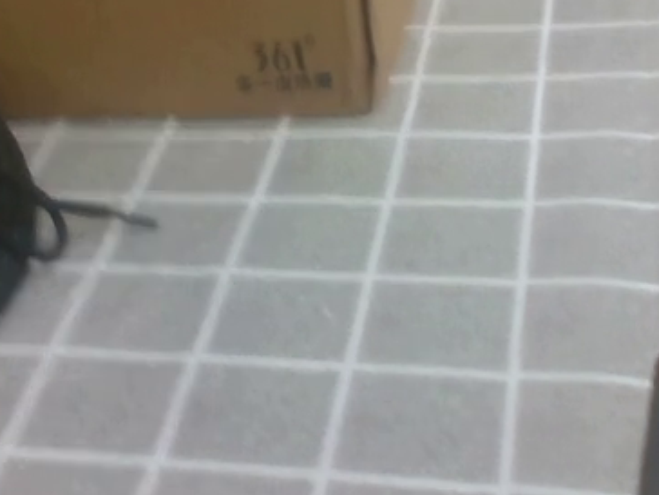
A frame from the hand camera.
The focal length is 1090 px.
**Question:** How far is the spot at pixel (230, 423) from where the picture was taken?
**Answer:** About 313 mm.

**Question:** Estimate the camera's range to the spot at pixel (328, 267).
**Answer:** About 359 mm.

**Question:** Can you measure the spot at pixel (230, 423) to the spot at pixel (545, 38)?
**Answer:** About 225 mm.

